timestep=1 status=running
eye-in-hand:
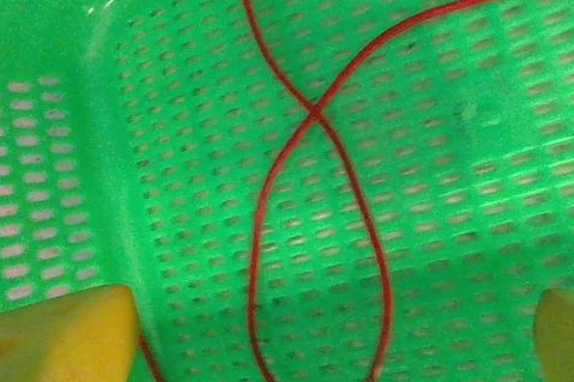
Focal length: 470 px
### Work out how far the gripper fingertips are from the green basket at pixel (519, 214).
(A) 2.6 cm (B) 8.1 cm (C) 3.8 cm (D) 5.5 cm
B

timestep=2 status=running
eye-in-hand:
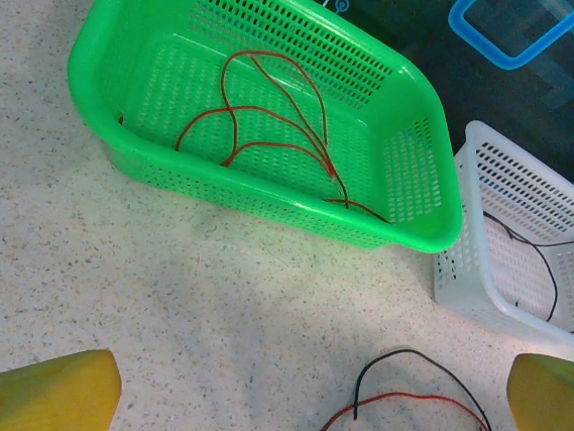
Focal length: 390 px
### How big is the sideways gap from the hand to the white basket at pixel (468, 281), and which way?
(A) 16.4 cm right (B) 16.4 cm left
A

